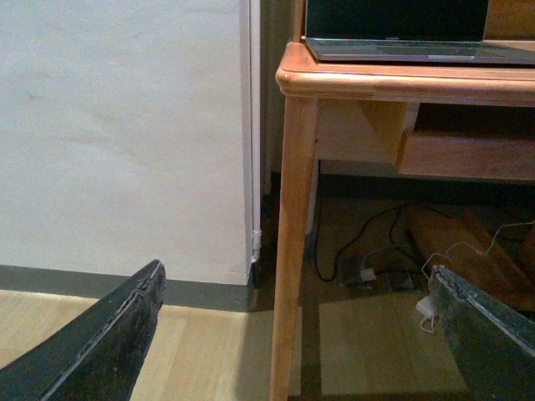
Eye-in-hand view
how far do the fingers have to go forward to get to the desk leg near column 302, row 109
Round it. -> ~30 cm
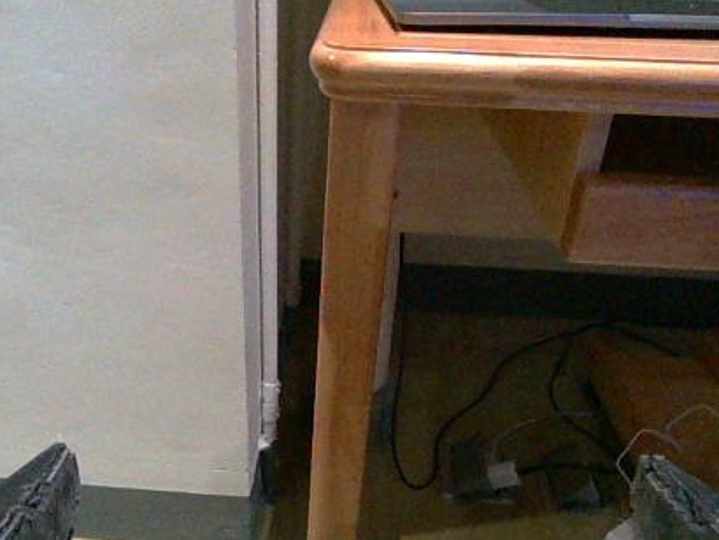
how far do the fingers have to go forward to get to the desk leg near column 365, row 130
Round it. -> ~30 cm
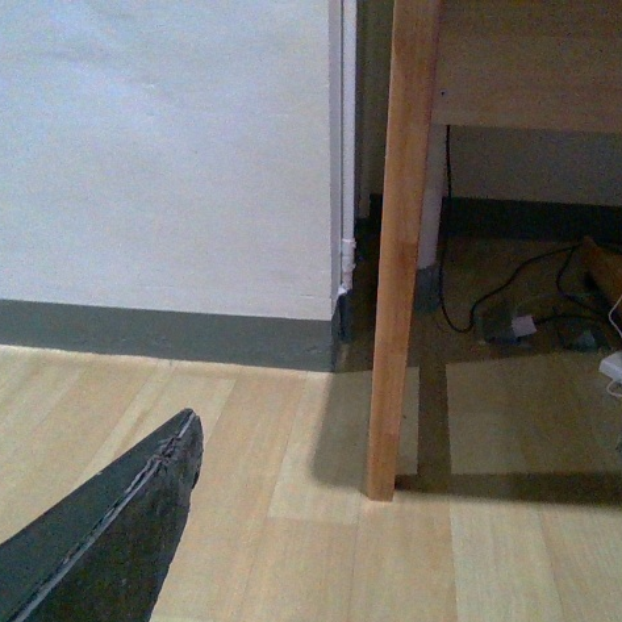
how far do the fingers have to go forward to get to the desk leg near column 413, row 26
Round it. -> ~41 cm
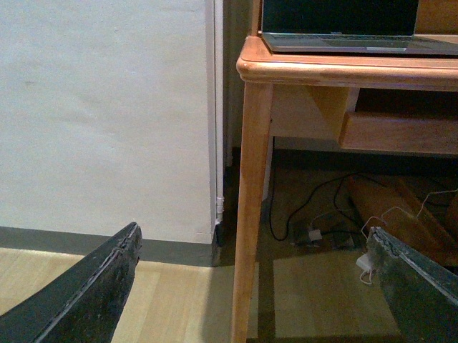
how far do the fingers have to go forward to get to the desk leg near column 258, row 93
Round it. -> ~30 cm
